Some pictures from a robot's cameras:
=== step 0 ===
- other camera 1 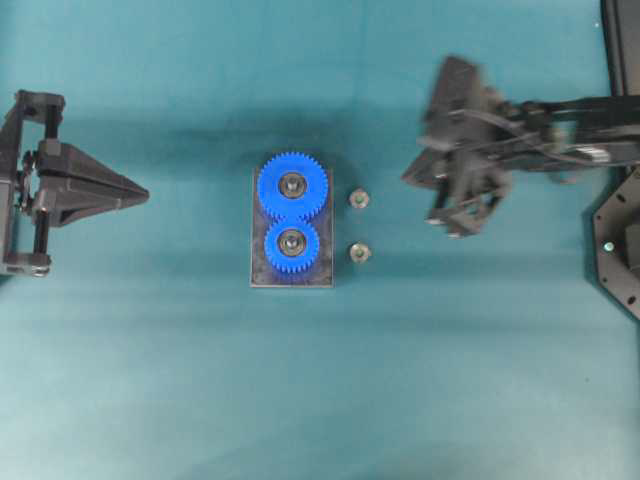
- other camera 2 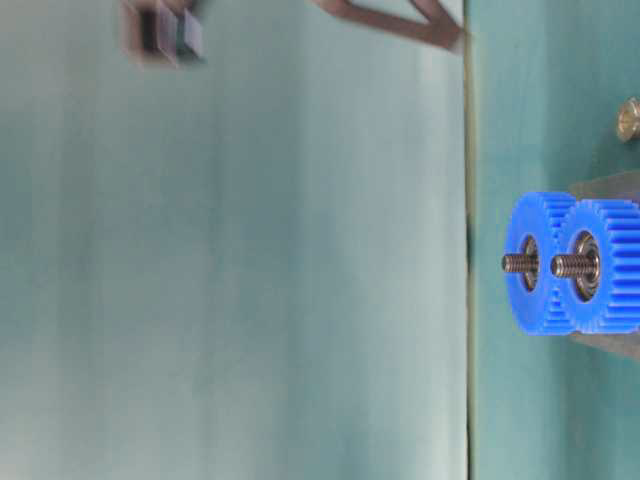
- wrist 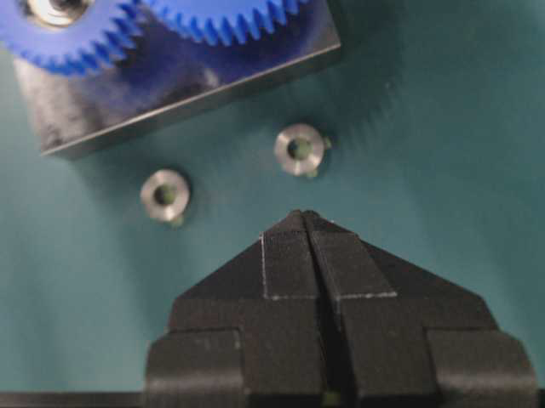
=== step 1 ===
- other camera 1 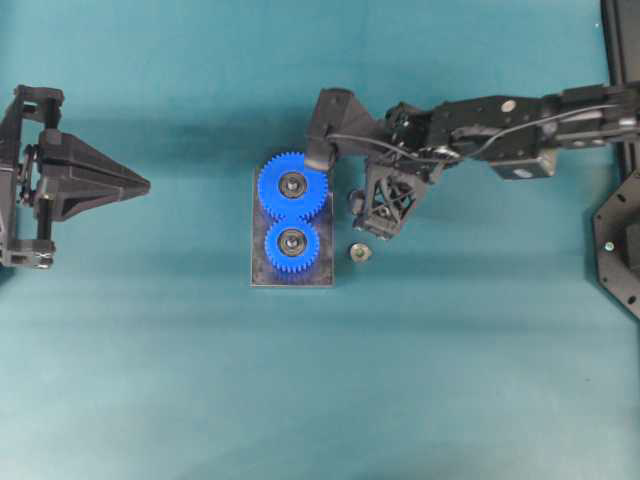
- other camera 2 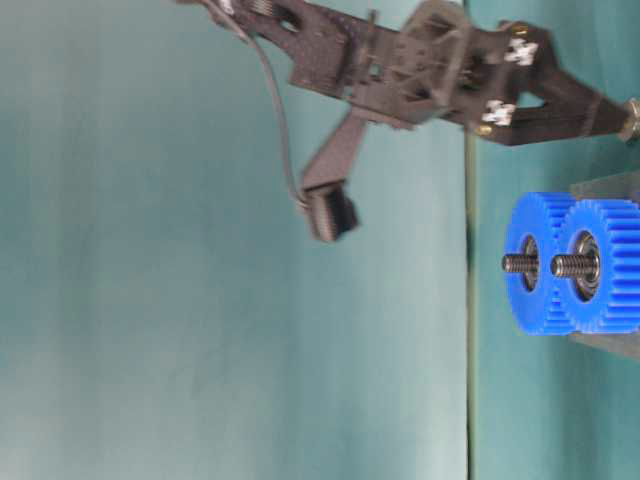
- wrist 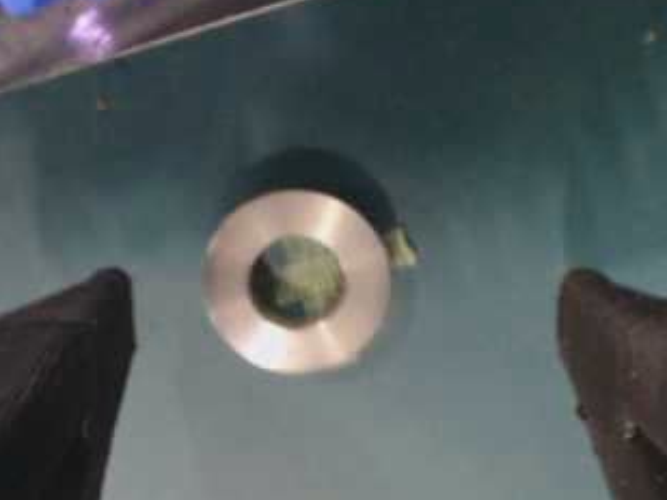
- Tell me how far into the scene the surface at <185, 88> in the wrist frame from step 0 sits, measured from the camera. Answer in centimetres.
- 25.6 centimeters
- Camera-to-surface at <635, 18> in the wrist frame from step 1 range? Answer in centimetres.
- 17.4 centimeters
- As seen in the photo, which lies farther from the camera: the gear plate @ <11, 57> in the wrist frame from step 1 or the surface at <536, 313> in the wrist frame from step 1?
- the surface at <536, 313> in the wrist frame from step 1
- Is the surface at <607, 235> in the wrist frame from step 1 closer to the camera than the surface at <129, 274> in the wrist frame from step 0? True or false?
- true
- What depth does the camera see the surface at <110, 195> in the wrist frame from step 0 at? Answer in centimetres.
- 28.2 centimeters
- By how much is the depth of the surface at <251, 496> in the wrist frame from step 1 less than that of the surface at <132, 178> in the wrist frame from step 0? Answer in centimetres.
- 9.2 centimeters
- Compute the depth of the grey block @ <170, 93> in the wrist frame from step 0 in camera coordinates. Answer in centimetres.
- 25.7 centimeters
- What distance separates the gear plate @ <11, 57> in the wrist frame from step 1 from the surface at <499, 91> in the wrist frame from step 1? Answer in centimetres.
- 6.1 centimeters
